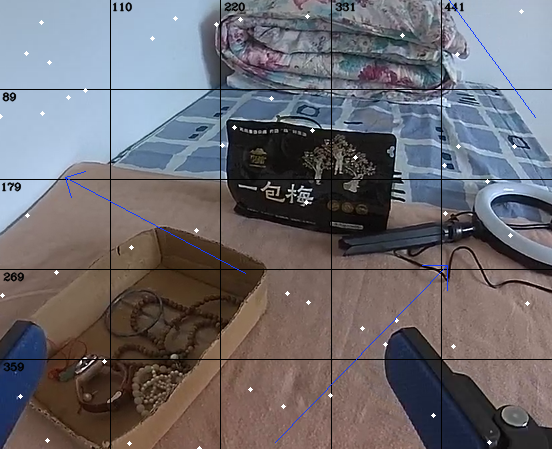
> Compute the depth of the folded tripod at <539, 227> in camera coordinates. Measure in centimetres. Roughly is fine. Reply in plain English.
It's 59 cm away.
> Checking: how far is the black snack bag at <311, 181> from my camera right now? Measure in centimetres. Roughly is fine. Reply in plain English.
About 55 cm.
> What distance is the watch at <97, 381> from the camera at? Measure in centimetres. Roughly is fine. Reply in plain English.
It's 36 cm away.
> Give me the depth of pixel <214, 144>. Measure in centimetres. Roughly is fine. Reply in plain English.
It's about 87 cm away.
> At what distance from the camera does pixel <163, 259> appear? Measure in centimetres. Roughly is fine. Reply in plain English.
51 cm or so.
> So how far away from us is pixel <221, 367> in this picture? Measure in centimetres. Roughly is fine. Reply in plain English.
Roughly 39 cm from the viewpoint.
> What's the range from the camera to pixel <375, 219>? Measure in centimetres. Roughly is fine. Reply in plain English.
I'd say 55 cm.
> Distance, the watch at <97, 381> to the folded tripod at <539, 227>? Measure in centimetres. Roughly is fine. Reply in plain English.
Straight line: 68 cm.
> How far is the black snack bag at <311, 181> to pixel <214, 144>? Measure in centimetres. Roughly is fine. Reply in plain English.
My estimate is 38 cm.
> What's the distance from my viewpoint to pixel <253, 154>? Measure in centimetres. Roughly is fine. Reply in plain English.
Roughly 57 cm from the viewpoint.
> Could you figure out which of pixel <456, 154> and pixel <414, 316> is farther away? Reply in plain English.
Pixel <456, 154>, it's more distant.
